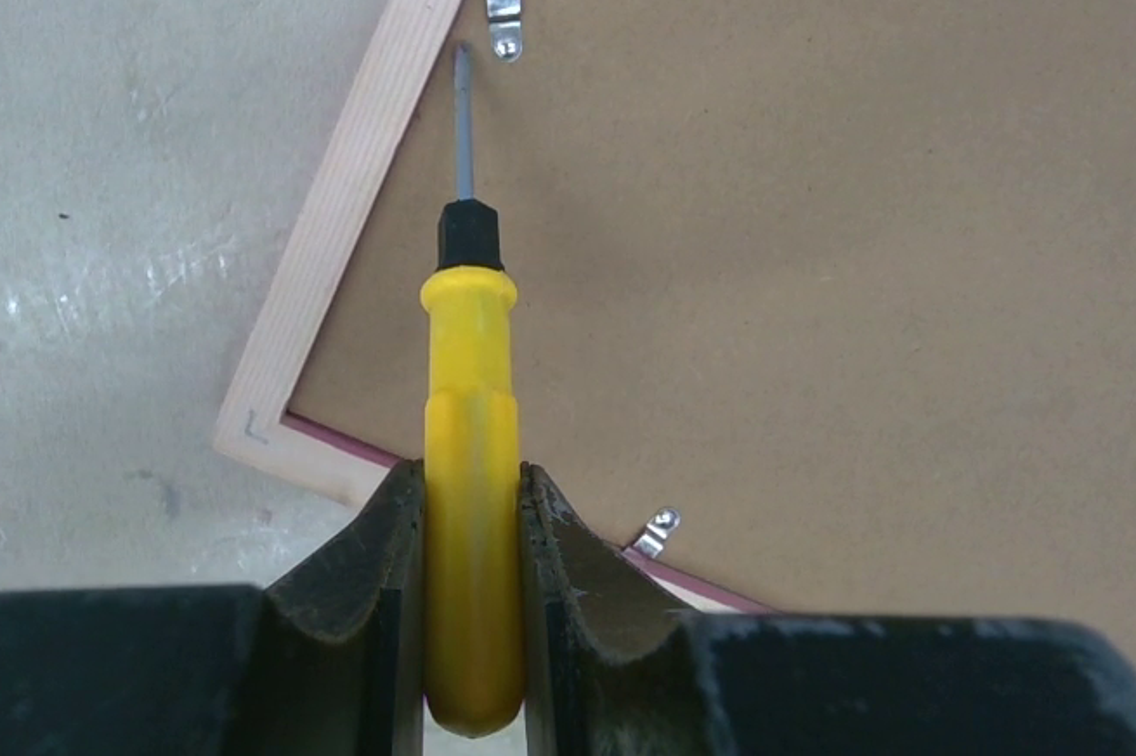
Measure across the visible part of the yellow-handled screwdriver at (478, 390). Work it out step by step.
Actual span ≈ 1.4 cm
Edges: (431, 391), (511, 390)
Span in the image = √((511 − 431)² + (391 − 390)²) = 80 px
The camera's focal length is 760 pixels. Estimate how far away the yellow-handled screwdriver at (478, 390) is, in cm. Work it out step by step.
Distance = focal length × actual span / span in the image = 760 × 1.4 / 80 = 13.3 cm
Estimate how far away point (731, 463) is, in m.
0.218
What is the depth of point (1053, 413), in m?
0.221
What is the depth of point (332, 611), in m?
0.076
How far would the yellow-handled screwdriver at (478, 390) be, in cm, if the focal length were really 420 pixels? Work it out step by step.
Distance = focal length × actual span / span in the image = 420 × 1.4 / 80 = 7.3 cm
